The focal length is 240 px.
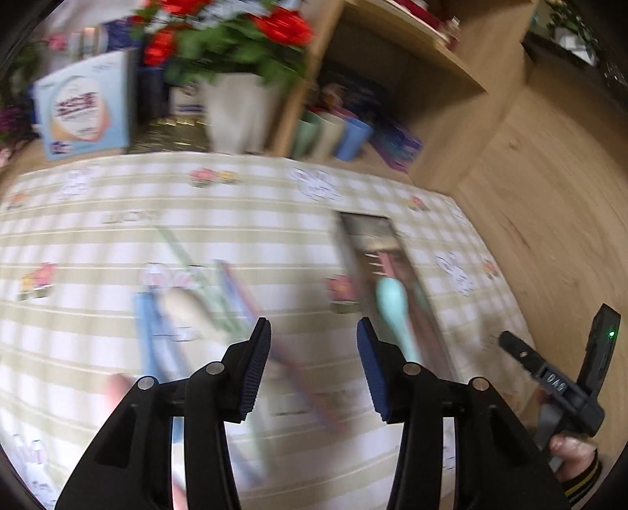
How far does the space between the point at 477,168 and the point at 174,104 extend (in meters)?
0.88

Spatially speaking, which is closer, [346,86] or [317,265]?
[317,265]

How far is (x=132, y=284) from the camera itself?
0.694ft

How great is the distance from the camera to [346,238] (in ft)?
0.98

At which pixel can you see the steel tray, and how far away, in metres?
(367, 231), 0.352 metres

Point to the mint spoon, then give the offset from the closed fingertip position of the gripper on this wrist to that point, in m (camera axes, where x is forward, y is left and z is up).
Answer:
[394,310], offset (0.151, -0.102, -0.026)

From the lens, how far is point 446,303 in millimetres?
348

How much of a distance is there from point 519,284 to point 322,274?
1.749 feet

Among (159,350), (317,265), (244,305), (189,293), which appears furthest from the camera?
(317,265)

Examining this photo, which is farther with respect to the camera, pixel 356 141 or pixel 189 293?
pixel 356 141

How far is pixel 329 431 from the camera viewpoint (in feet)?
0.62

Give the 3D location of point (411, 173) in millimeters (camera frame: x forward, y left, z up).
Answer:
(649, -299, 260)

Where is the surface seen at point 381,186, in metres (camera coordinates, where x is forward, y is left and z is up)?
(0.510, -0.155, 0.168)

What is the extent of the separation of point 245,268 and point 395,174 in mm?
548

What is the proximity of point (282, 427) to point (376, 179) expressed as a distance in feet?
1.67

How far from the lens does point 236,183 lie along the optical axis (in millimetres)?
361

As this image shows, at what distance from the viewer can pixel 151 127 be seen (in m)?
0.45

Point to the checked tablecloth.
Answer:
[78, 243]

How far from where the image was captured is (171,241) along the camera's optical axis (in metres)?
0.26

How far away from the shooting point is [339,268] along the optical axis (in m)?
0.32
